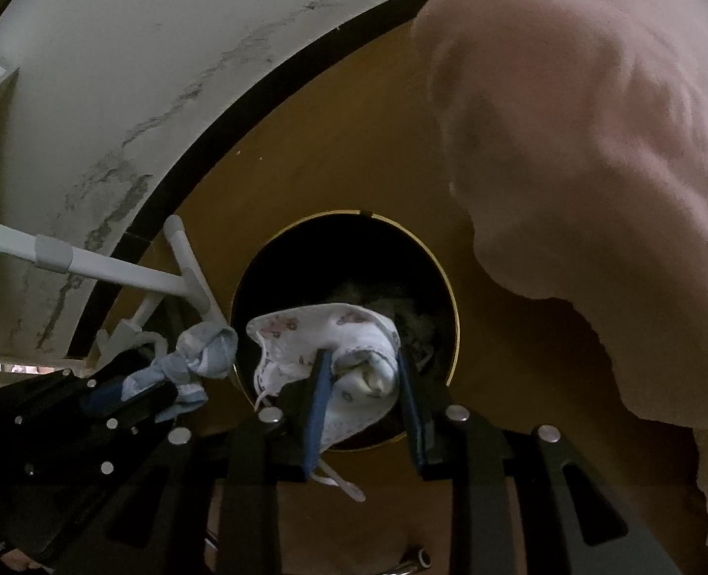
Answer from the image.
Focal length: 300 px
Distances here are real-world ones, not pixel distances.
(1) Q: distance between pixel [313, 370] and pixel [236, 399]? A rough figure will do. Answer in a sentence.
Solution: The real-world distance between pixel [313, 370] and pixel [236, 399] is approximately 55 centimetres.
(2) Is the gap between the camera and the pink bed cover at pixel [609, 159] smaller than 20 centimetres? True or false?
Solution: True.
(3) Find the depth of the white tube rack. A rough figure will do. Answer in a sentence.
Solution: The white tube rack is at a depth of 41 centimetres.
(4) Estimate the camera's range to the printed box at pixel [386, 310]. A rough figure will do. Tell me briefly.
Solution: There isn't a printed box in this view.
